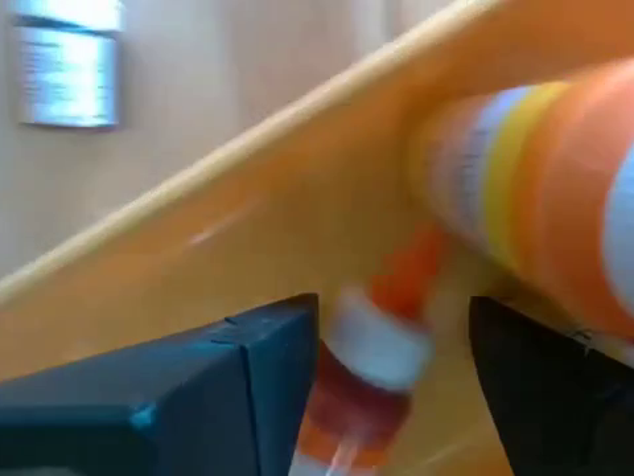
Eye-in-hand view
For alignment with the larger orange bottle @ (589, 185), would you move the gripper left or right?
Right, no doubt.
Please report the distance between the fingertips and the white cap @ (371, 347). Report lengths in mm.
Something like 12 millimeters.
